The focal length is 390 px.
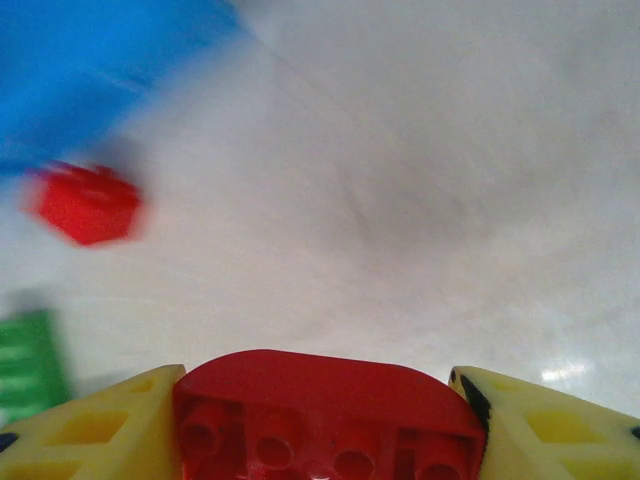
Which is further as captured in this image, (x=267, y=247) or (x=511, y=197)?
(x=267, y=247)

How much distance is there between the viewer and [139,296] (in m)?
0.19

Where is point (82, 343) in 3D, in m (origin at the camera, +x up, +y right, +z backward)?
(-0.054, -0.123, -0.206)

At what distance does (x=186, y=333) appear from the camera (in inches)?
7.42

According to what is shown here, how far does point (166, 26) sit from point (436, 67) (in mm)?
92

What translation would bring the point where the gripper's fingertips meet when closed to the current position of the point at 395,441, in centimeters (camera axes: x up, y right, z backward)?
(0.2, 1.2, 2.8)

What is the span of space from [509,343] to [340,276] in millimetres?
70

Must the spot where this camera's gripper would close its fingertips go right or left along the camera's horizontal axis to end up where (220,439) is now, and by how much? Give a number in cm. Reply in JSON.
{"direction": "left", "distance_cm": 1.9}

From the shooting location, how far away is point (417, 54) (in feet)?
0.47

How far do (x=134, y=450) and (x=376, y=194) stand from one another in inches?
4.74

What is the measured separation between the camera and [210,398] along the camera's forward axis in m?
0.07

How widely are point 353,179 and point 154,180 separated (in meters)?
0.09

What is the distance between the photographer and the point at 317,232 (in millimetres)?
163

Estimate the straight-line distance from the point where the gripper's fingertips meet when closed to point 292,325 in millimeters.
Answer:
81

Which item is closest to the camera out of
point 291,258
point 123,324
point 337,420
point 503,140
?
point 337,420

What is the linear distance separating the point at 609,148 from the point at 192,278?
0.17 metres

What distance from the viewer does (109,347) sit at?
0.20 meters

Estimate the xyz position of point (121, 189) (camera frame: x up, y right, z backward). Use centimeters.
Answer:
(2.3, -8.5, -17.1)

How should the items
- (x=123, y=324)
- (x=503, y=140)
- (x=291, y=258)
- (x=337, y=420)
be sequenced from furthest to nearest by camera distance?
1. (x=123, y=324)
2. (x=291, y=258)
3. (x=503, y=140)
4. (x=337, y=420)

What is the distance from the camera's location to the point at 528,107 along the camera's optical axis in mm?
136

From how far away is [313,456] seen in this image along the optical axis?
6.9cm

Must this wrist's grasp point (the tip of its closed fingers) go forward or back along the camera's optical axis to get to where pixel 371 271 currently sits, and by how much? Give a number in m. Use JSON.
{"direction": "forward", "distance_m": 0.067}

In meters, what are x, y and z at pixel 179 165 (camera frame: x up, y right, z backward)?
(0.034, -0.060, -0.174)

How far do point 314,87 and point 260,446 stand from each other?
12.9 cm

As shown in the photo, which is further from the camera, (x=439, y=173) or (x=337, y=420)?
(x=439, y=173)

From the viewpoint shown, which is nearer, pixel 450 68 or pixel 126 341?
pixel 450 68

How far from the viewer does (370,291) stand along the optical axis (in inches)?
6.36
